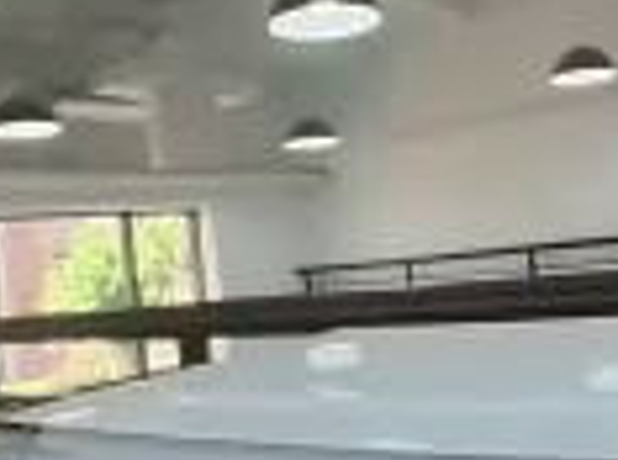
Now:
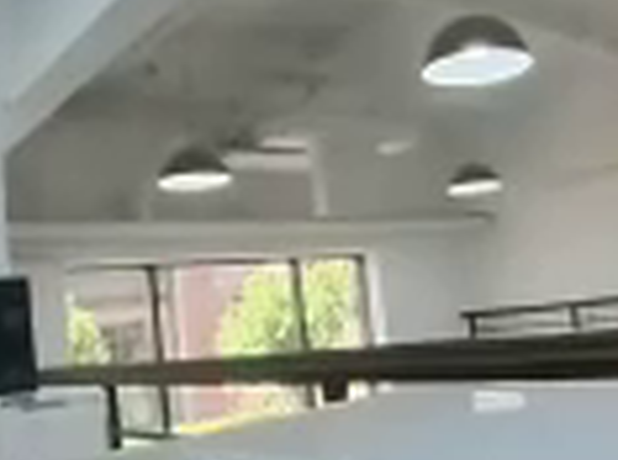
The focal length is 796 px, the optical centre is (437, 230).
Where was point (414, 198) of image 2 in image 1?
[250, 152]
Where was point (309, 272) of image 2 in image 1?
[139, 227]
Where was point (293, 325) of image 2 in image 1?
[122, 281]
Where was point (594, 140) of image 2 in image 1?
[432, 99]
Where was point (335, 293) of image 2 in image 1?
[166, 248]
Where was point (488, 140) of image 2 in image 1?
[328, 95]
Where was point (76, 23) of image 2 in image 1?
out of view
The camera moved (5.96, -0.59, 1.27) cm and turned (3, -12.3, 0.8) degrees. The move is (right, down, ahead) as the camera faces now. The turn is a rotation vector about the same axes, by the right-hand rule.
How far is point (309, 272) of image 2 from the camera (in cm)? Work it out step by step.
In image 1: (139, 227)
Lens distortion: too large to triangulate
Estimated depth ≈ 497.0 cm
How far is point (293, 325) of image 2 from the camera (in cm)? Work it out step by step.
In image 1: (122, 281)
Lens distortion: too large to triangulate
Estimated depth ≈ 492.6 cm
